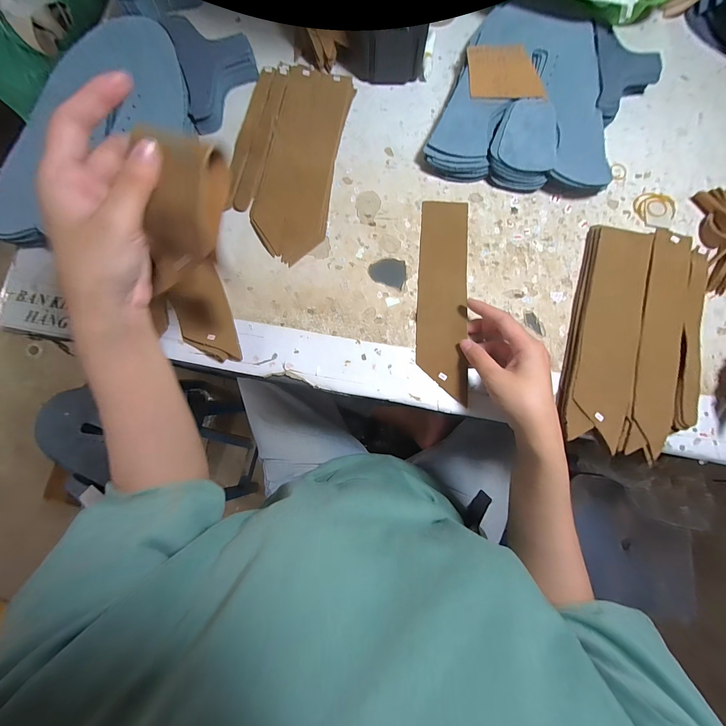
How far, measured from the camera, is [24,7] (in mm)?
665

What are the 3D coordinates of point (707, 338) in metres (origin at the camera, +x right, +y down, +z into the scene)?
(0.388, -0.028, 0.356)

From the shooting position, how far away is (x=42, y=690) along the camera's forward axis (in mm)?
127

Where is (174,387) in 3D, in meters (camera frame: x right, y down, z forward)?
(-0.167, 0.021, 0.280)

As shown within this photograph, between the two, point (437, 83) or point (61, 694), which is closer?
point (61, 694)

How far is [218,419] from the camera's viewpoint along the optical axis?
1.18 meters

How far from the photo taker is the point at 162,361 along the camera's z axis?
26.4 centimetres

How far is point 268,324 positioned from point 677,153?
0.54 meters

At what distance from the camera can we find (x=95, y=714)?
126 millimetres

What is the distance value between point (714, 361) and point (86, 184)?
0.59 metres

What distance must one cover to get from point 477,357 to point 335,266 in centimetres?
18.6

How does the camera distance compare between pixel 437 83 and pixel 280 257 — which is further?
pixel 437 83

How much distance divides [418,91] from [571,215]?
0.25 meters

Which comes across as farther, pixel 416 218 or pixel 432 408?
pixel 416 218

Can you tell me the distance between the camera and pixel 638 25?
42.0cm

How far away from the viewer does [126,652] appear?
145 mm

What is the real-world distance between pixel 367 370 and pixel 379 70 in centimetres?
36.3

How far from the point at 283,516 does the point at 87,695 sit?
0.380ft

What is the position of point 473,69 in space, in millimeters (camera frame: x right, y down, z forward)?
(131, -348, 375)

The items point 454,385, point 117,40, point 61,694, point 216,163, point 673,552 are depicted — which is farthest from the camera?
point 673,552

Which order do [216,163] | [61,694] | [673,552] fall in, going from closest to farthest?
[61,694]
[216,163]
[673,552]

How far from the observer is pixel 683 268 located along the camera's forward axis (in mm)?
341

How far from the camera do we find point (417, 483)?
41.2 centimetres
